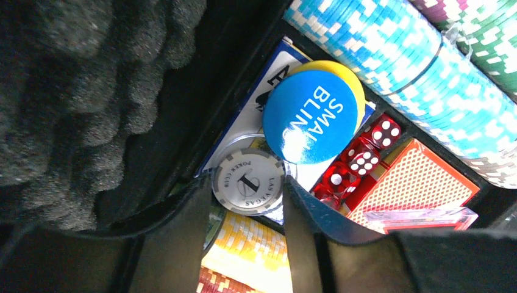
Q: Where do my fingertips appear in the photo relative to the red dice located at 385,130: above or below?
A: Below
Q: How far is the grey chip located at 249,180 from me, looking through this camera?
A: Roughly 14.3 centimetres
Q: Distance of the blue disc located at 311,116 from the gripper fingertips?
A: Roughly 5.0 centimetres
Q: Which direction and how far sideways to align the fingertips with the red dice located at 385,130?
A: 8.0 centimetres right
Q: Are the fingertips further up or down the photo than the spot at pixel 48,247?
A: Up
